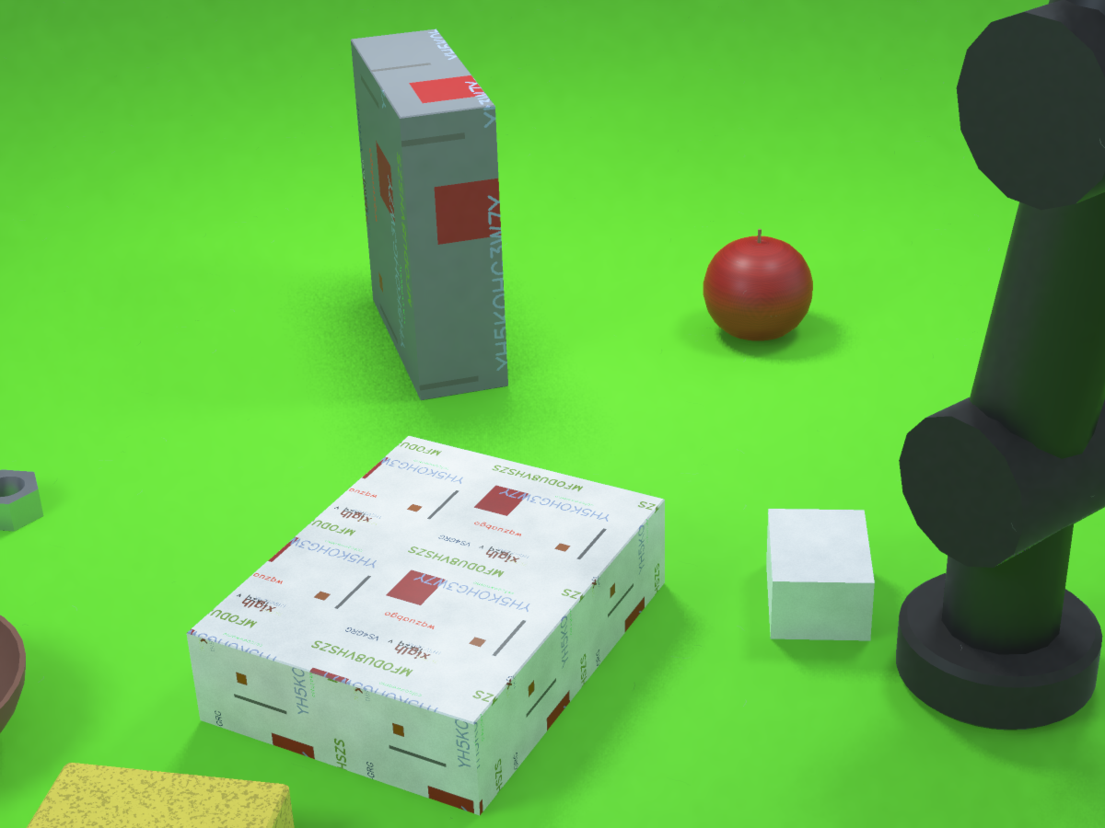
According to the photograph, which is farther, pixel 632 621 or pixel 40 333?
pixel 40 333

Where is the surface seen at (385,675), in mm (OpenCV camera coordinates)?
(-83, 130, 917)

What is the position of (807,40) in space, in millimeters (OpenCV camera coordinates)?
(266, -391, 1922)

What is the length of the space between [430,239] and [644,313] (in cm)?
22.6

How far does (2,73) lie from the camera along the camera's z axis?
1905 mm

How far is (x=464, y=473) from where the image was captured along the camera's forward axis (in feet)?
3.55

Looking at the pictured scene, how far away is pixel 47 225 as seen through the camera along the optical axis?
5.119 feet

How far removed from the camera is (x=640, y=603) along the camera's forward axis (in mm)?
1051

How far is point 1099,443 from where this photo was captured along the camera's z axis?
2.981 feet

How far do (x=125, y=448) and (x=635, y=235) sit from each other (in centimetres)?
47.8

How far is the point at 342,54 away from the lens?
192.5cm

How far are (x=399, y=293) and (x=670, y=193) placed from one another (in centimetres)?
37.3

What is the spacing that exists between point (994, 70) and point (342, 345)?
27.39 inches

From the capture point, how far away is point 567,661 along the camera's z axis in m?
0.97

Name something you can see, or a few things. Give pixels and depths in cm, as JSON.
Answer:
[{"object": "block", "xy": [819, 575], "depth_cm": 101.5}]

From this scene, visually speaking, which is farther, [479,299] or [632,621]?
[479,299]

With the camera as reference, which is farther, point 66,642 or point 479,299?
point 479,299

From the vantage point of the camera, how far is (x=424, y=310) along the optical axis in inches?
49.04
